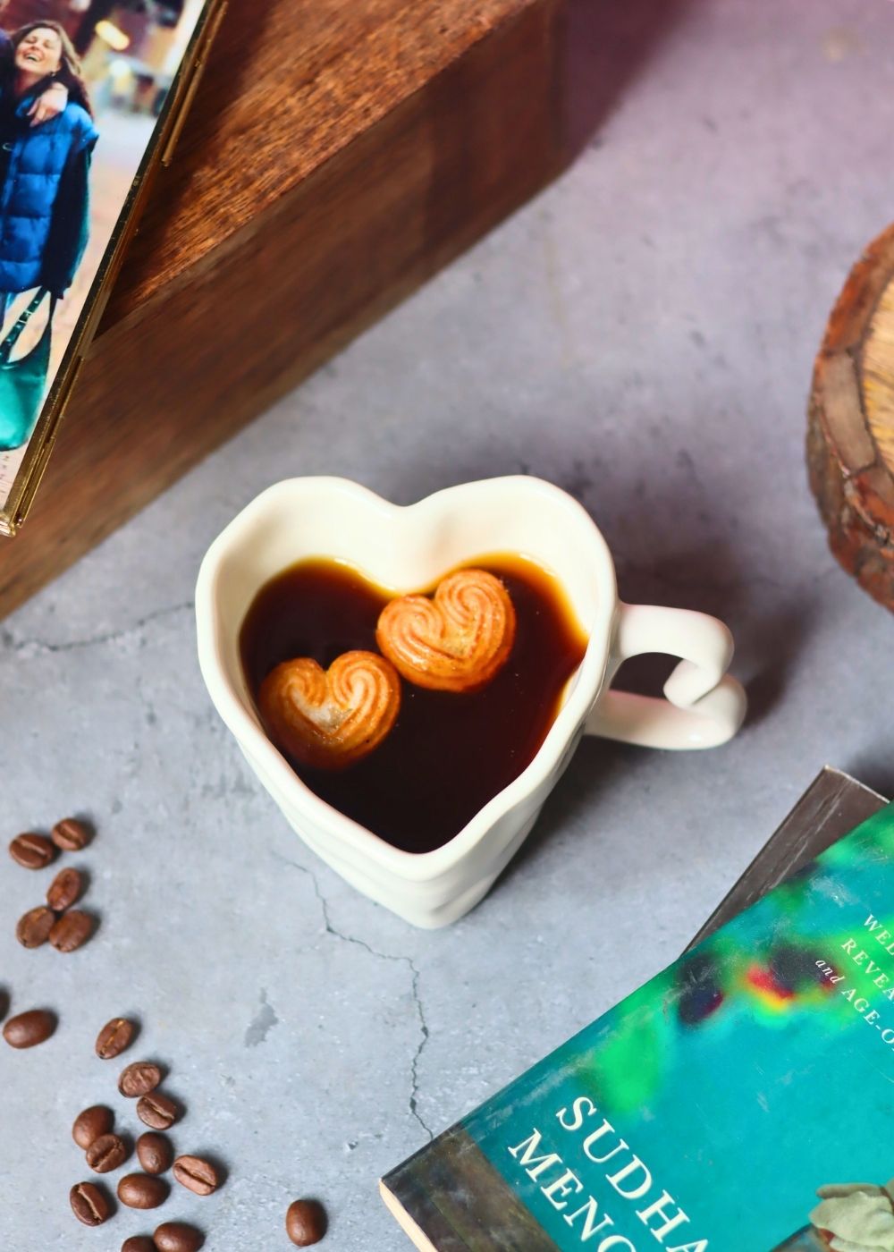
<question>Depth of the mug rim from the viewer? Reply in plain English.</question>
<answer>Its depth is about 43.4 cm.</answer>
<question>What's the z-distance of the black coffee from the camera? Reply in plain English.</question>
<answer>Somewhere near 46.4 cm.</answer>
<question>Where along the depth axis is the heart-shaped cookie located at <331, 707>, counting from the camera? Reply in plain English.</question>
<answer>Somewhere near 45.9 cm.</answer>
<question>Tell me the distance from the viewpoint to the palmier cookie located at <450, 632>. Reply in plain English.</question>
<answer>Roughly 46.6 cm.</answer>
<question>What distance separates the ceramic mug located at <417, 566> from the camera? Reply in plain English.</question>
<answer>It's roughly 47.5 cm from the lens.</answer>
